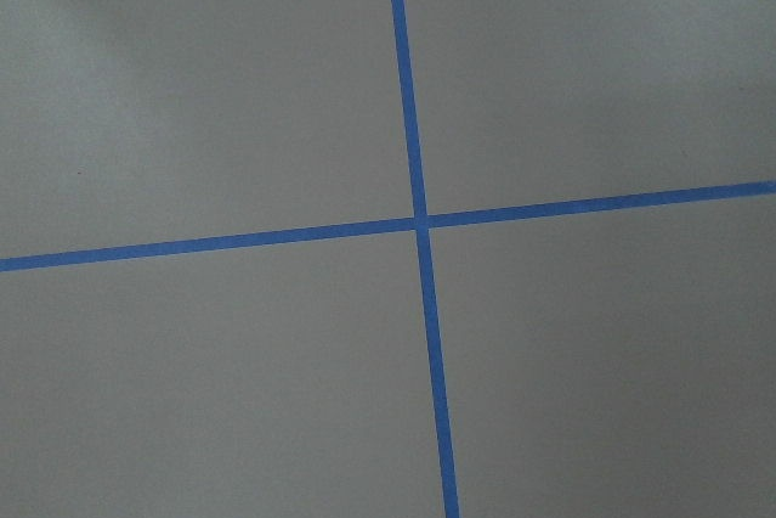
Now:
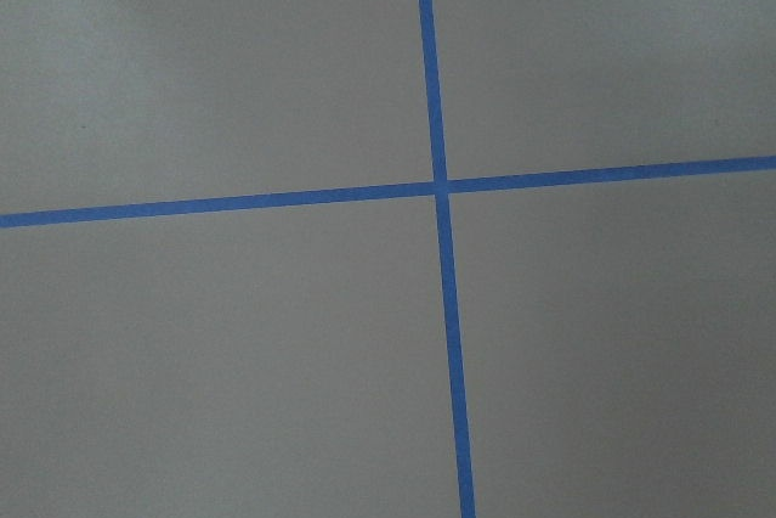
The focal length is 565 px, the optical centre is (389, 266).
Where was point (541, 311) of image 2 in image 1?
[520, 340]
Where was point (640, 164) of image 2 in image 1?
[612, 196]
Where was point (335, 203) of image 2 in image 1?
[320, 240]
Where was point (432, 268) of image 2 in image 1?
[415, 300]
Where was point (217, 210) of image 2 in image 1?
[207, 250]
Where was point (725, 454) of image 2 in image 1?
[704, 476]
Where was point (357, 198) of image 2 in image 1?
[341, 235]
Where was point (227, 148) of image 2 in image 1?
[216, 190]
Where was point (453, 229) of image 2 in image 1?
[434, 262]
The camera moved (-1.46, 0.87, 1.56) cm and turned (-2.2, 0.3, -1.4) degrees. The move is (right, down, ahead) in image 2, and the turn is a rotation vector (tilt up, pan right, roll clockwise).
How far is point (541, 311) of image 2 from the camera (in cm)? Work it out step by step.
Match in image 1: (520, 340)
Lens distortion: small
With the camera's turn undone = (520, 340) rotated by (2.2, -0.3, 1.4) degrees = (515, 321)
Disparity in x = 515 - 541 = -26 px
Pixels from centre = 515 - 389 = 126 px
Depth = (focal length * move right - pixels from centre * move ahead) / disparity = (565 * (-1.46) - 126 * 1.56) / (-26) = (-824.9 - 196.56) / (-26) = -1021.46 / (-26) = 39.3 cm
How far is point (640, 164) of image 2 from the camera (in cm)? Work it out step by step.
Match in image 1: (612, 196)
Lens distortion: small
With the camera's turn undone = (612, 196) rotated by (2.2, -0.3, 1.4) degrees = (612, 179)
Disparity in x = 612 - 640 = -28 px
Pixels from centre = 612 - 389 = 223 px
Depth = (focal length * move right - pixels from centre * move ahead) / disparity = (565 * (-1.46) - 223 * 1.56) / (-28) = (-824.9 - 347.88) / (-28) = -1172.78 / (-28) = 41.9 cm
